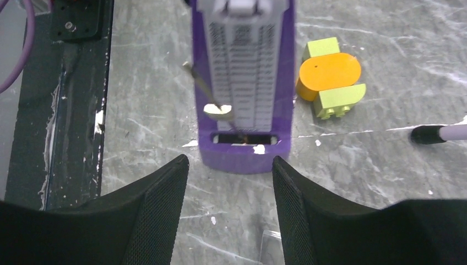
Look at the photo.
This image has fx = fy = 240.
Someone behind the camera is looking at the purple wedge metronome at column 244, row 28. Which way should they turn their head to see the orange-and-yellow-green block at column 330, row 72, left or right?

right

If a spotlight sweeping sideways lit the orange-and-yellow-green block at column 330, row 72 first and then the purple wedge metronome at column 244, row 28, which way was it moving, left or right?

left

